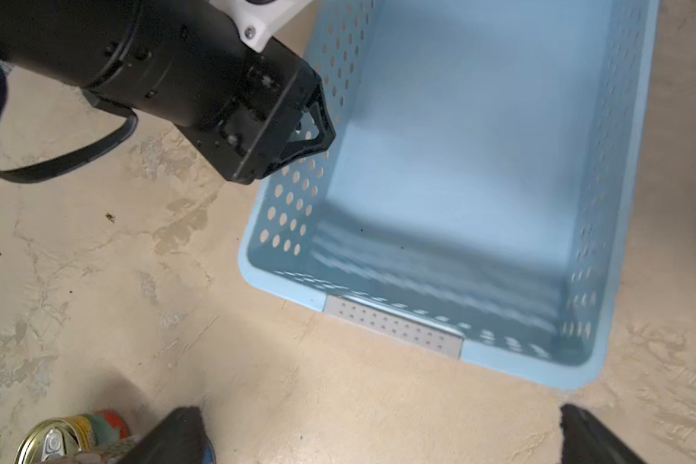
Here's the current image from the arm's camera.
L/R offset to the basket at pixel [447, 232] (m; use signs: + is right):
0.051
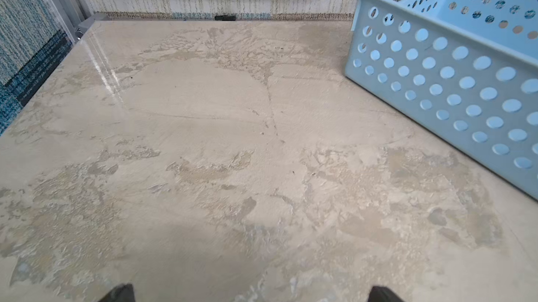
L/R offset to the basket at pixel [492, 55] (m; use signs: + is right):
0.160
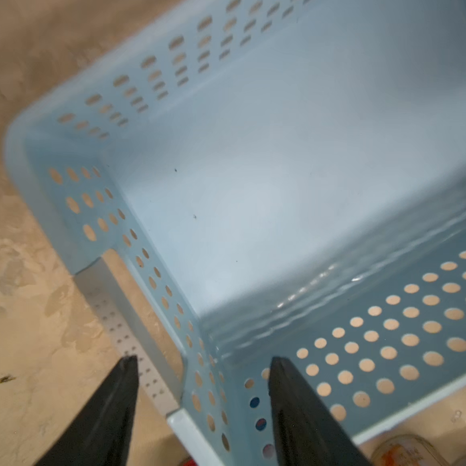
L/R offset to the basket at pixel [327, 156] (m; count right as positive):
0.086
